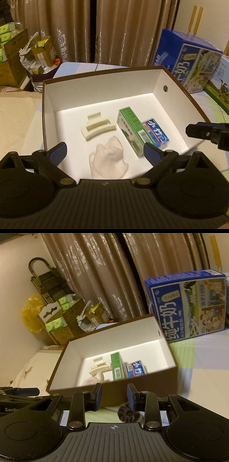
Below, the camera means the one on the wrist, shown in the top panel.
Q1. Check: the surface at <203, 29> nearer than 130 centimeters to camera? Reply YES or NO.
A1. YES

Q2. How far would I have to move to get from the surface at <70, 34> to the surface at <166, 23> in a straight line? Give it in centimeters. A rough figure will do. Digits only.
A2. 101

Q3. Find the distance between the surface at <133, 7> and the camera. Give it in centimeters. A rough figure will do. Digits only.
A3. 94

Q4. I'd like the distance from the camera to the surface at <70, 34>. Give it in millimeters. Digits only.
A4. 1193

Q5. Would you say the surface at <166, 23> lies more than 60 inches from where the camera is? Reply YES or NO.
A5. NO

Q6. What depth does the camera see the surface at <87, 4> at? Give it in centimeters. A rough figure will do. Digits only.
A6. 90

